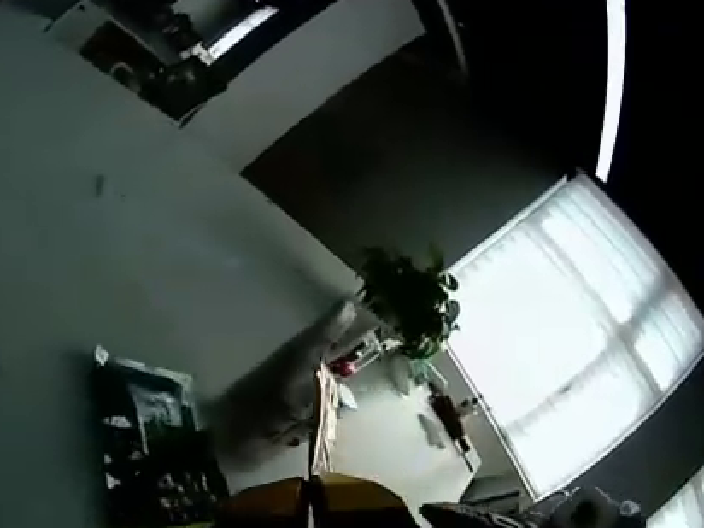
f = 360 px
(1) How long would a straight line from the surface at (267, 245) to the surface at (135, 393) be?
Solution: The distance is about 25.6 in.
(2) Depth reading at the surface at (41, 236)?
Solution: The camera is 9.9 in from the surface at (41, 236).
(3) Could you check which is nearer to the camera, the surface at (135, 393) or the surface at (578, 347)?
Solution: The surface at (135, 393) is in front.
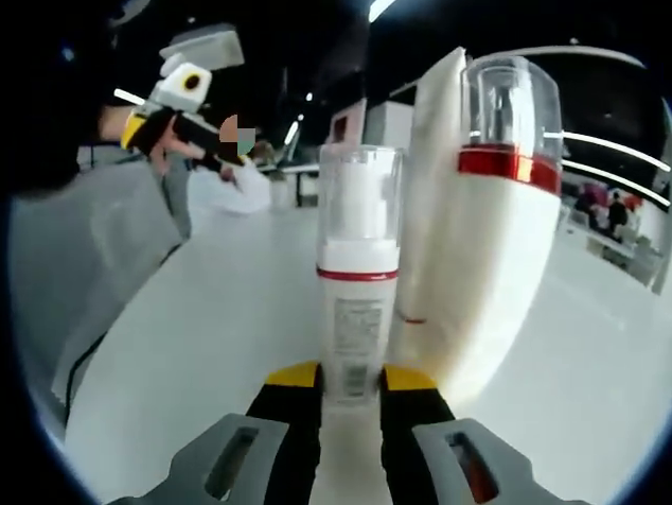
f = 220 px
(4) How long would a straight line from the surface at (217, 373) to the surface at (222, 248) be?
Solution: The distance is about 10.1 in.
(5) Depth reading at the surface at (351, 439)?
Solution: The camera is 3.2 in from the surface at (351, 439).
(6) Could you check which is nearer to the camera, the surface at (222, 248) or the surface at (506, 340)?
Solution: The surface at (506, 340) is in front.
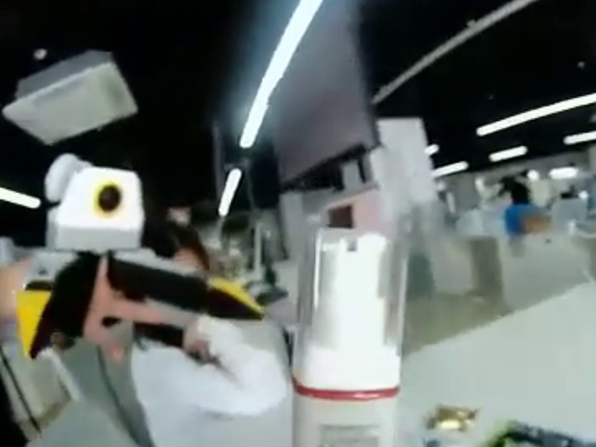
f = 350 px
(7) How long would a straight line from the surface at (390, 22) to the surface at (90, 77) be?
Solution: The distance is about 96.4 in.
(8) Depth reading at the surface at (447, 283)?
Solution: The camera is 139.1 in from the surface at (447, 283).
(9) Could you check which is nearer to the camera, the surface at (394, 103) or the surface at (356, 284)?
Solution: The surface at (356, 284) is in front.
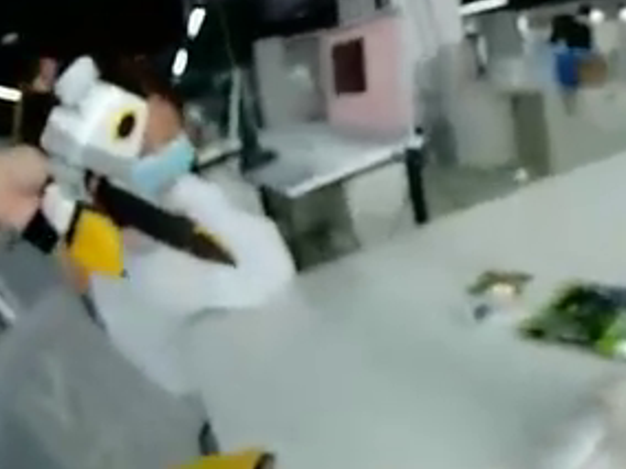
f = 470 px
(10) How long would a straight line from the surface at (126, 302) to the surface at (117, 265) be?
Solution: The distance is about 19.7 in.
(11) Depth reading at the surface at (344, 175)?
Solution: The camera is 30.2 in from the surface at (344, 175).
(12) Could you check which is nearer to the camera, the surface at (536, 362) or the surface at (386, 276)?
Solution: The surface at (536, 362) is in front.
